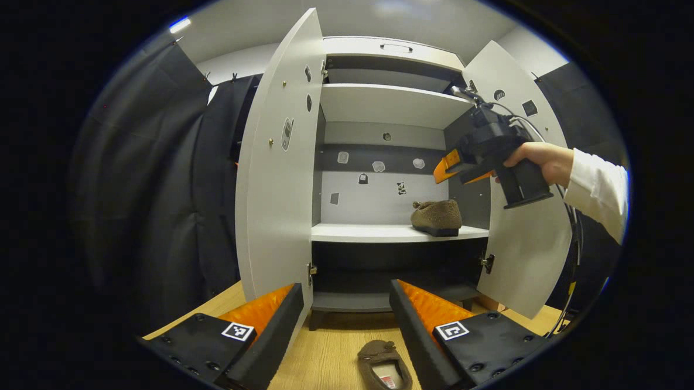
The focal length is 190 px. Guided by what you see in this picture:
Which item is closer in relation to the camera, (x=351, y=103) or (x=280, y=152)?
(x=280, y=152)

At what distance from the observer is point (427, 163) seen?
661mm

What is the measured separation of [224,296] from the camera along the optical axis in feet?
1.806

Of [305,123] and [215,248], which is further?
[215,248]

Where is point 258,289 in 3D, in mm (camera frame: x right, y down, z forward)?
(-98, 118, 166)

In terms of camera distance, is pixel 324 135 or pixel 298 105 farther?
pixel 324 135

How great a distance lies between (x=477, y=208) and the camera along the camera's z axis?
0.470 metres

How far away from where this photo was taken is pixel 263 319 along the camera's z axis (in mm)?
83

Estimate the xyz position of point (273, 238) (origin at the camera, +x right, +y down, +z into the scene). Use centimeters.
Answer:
(-9.4, 6.2, 22.0)

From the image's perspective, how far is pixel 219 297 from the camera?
20.96 inches

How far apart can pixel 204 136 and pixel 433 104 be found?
1.129 metres

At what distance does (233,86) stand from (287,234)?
1.281 metres

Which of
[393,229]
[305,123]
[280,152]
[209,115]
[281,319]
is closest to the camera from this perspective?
[281,319]

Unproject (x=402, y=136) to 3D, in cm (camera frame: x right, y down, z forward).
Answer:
(21.0, -25.4, 65.7)

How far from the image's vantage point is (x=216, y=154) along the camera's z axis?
2.828 feet

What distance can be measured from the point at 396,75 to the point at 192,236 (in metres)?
1.258

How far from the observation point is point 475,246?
17.83 inches

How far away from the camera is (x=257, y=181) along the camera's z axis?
18.3 centimetres

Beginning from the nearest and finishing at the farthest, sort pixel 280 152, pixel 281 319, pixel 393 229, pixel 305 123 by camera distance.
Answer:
pixel 281 319
pixel 280 152
pixel 305 123
pixel 393 229

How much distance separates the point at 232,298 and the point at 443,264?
0.872 metres

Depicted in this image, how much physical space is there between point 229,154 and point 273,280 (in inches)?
38.59

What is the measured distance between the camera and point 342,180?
66.9 cm

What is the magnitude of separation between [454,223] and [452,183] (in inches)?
13.12
